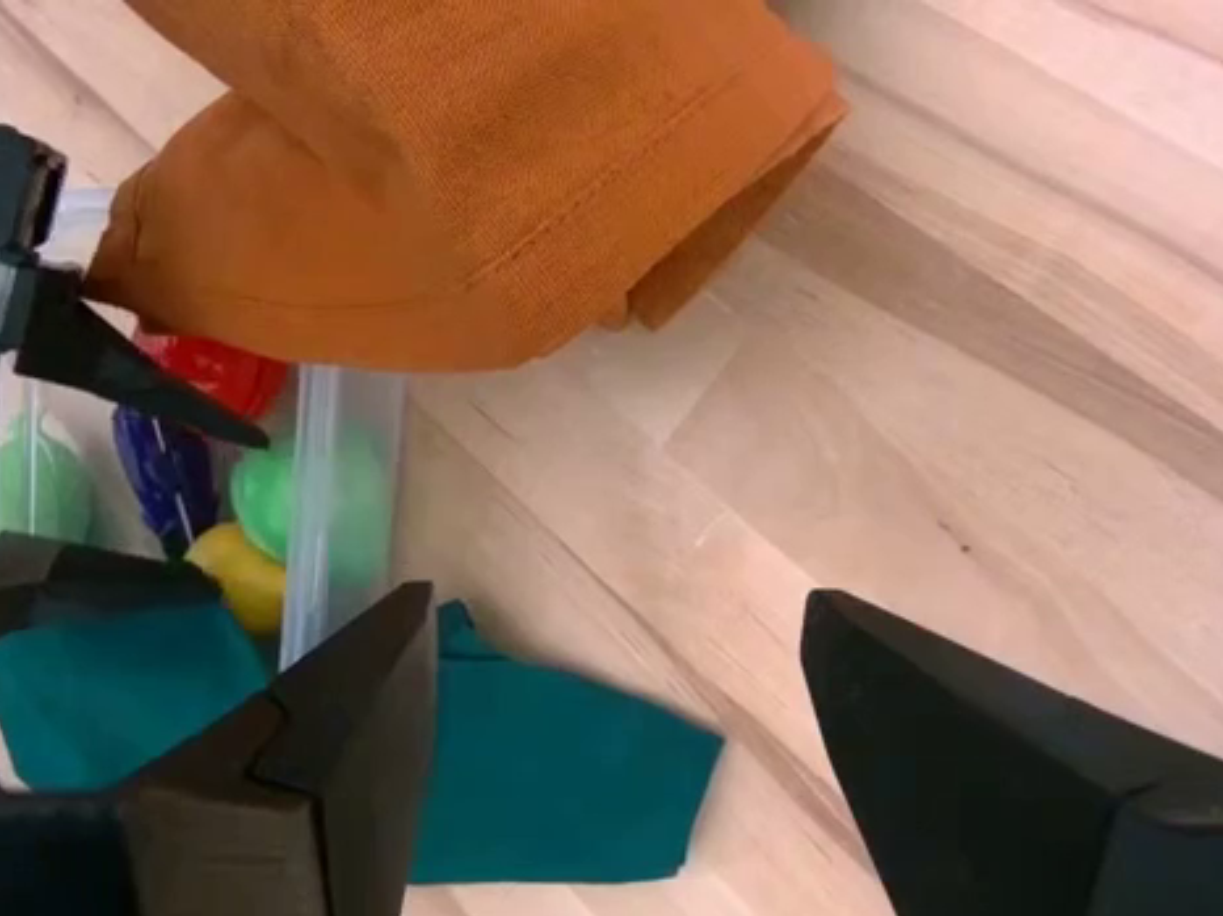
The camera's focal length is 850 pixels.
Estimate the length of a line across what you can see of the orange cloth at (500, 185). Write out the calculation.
Real size ~ 20.3 cm
Edge pixels: (124, 185), (786, 185)
Size in the image = 786 - 124 = 662 px
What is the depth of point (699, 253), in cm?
25.0
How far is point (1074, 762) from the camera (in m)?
0.064
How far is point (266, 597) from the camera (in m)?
0.303
